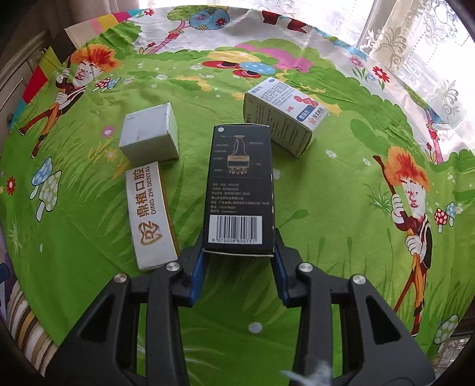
narrower than 0.8 in, the black box at (x=240, y=190)?
Answer:
no
From the camera's point of view, is the black box at (x=240, y=190) or the grey cube box at (x=151, y=134) farther away?
Answer:
the grey cube box
what is distance of the long white dental box at (x=151, y=217) to the camera
Answer:
4.6 in
